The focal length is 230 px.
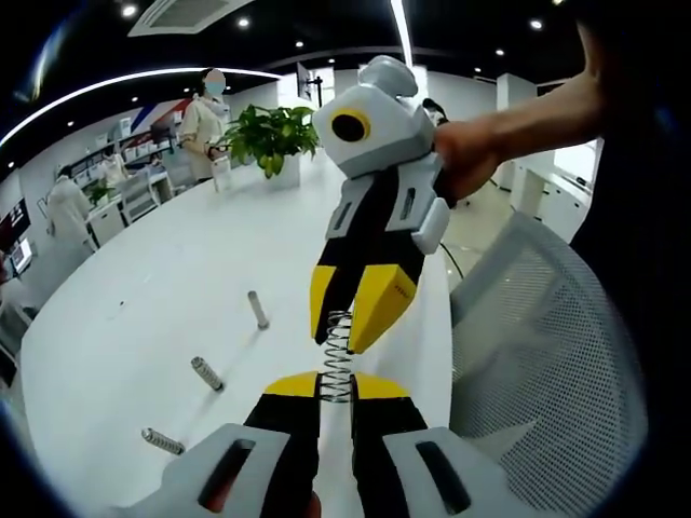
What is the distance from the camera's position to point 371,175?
16.3 cm

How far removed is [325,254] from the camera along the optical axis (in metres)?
0.155

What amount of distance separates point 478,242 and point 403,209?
2.259 meters

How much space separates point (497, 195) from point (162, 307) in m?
4.440

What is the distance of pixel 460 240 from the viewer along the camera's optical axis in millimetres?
1968

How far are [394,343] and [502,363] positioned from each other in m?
0.159

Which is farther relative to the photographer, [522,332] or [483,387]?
[483,387]

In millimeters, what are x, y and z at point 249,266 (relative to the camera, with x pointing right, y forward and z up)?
(-166, 399, 6)

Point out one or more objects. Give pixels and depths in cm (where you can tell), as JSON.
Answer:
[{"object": "spring", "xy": [337, 362]}, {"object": "bare pin", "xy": [257, 309], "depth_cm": 26.4}]

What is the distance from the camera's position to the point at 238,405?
0.641 feet

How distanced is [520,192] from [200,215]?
367.1 cm

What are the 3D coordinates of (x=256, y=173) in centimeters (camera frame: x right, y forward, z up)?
(-44.7, 109.4, 51.7)

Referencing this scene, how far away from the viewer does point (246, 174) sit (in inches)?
43.42

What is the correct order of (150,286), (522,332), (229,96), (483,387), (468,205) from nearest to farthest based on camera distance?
(522,332), (483,387), (150,286), (468,205), (229,96)

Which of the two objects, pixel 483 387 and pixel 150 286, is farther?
pixel 150 286

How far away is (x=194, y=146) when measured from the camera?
106.7 cm

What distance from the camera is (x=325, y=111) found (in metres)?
0.128

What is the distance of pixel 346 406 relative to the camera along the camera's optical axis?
0.655ft
